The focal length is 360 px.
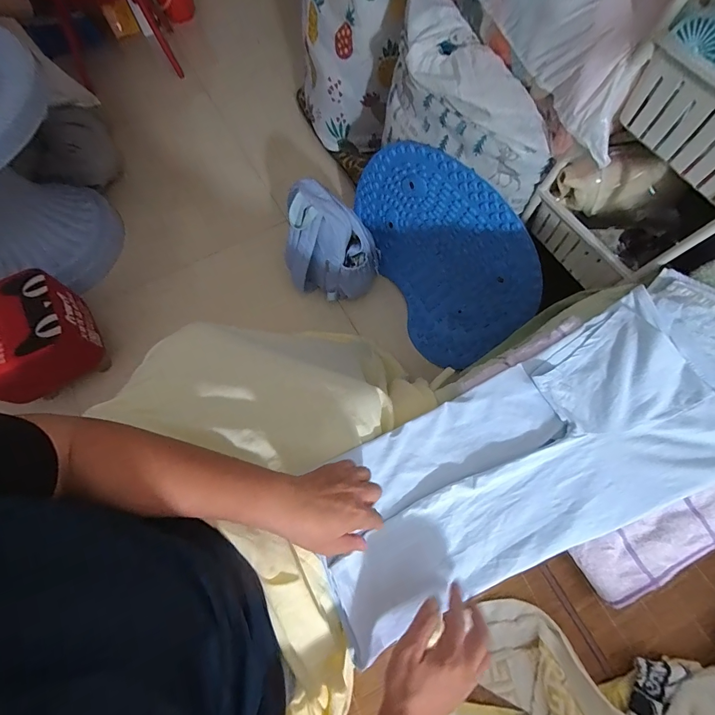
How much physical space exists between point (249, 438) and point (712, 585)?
676 mm

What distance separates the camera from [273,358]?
0.563 metres

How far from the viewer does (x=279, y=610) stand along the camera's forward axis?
0.371m

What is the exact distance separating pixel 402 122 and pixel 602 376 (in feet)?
2.406

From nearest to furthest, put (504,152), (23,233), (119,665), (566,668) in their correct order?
(119,665) < (566,668) < (504,152) < (23,233)

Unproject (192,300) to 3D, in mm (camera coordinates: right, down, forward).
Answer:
(-576, -200, 1269)

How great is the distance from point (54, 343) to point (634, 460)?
118.8 centimetres

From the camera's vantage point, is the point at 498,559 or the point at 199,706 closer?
the point at 199,706

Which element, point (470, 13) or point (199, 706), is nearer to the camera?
point (199, 706)

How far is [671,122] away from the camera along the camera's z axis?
0.517 meters

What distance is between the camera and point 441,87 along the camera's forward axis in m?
0.716

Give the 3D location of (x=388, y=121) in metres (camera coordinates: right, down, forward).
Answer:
(0.079, -0.600, 0.923)

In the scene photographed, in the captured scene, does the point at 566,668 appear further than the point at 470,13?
No

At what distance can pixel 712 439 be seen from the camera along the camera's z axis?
0.473m

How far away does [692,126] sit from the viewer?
0.499 m

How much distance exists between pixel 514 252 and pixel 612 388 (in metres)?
0.434

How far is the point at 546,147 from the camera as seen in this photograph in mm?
676

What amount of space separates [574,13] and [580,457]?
0.657 meters

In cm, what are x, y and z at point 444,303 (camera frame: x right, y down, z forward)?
(25.6, -15.8, 106.3)

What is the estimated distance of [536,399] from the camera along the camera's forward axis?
1.729ft

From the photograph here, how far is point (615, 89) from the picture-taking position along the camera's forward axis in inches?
21.15

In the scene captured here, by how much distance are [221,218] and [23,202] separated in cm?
73.8

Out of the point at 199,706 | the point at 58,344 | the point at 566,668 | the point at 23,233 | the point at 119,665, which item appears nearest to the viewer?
the point at 119,665
